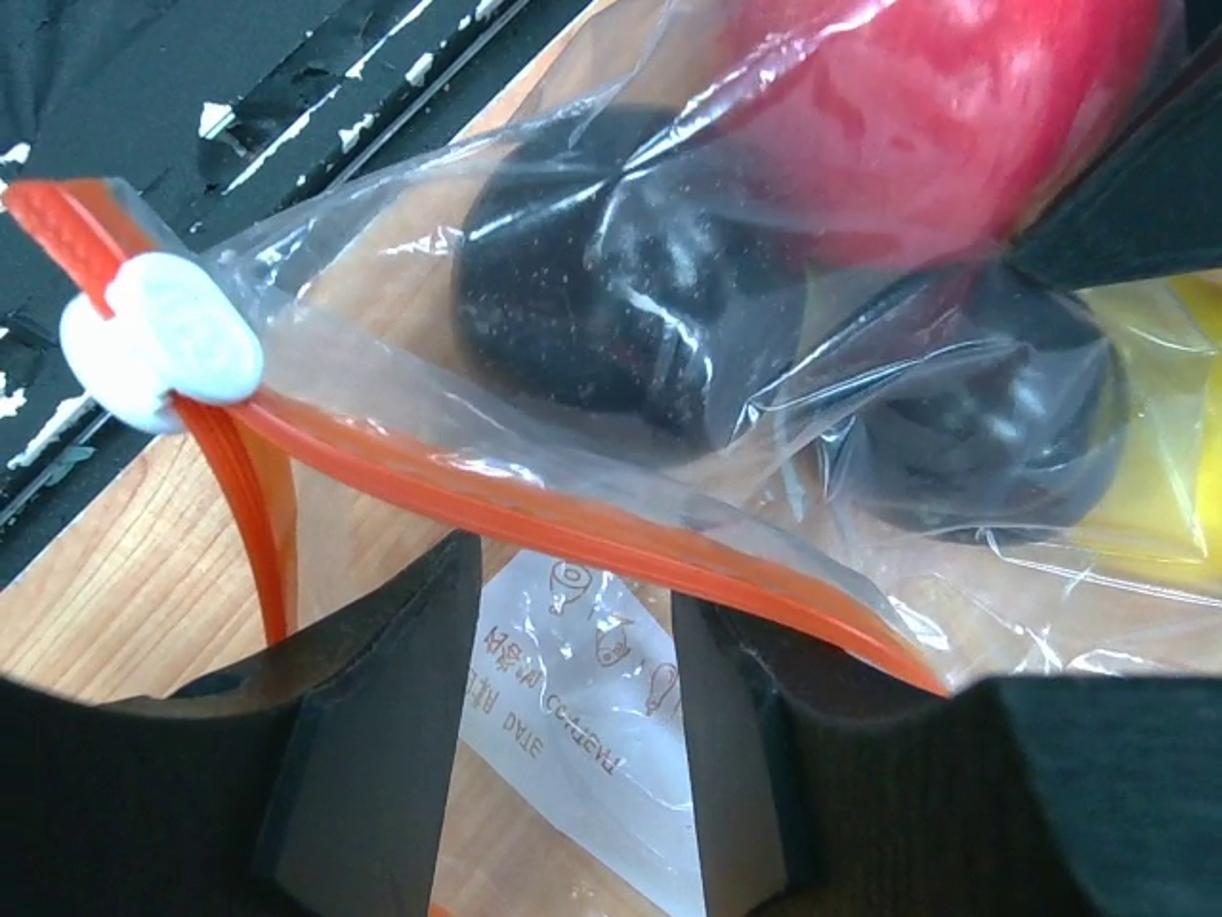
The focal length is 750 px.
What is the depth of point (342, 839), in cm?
7.2
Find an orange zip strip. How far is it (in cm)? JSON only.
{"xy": [396, 469], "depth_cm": 9.4}
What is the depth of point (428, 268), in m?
0.156
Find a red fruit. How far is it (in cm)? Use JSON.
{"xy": [919, 123], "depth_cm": 13.5}
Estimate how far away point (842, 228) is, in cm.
15.3
